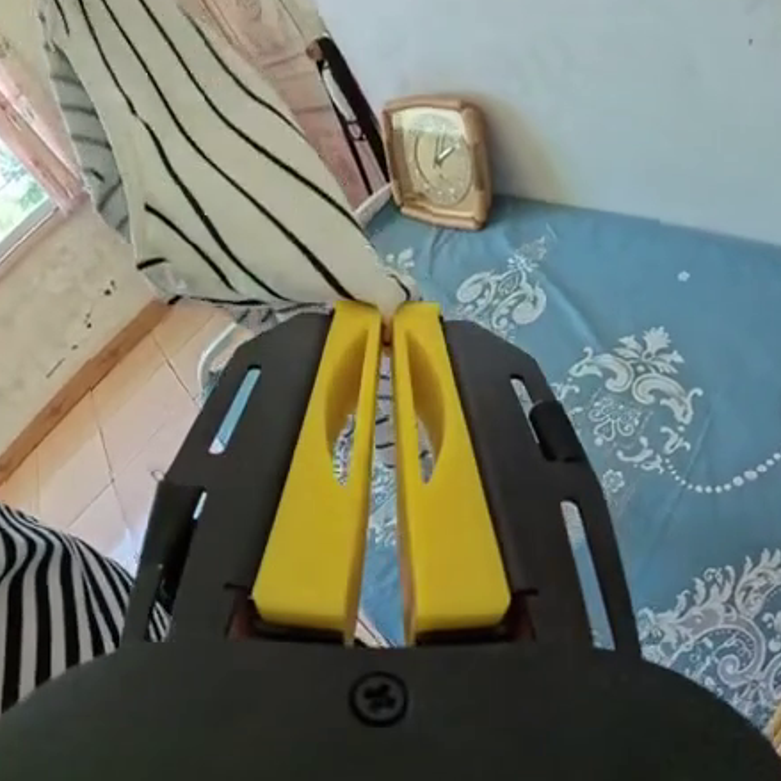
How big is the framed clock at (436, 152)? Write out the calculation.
Real span ≈ 36.1 cm
Edge pixels: (430, 96), (445, 227)
Span in pixels = √((445 − 430)² + (227 − 96)²) = 132 px
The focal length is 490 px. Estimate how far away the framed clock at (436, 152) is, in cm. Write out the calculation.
Depth = focal length × real span ÷ span in pixels = 490 × 36.1 ÷ 132 = 134.0 cm
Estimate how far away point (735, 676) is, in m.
0.392
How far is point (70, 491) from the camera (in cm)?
251.2
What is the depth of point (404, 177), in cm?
144.2
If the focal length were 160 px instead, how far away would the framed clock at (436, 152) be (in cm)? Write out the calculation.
Depth = focal length × real span ÷ span in pixels = 160 × 36.1 ÷ 132 = 43.8 cm
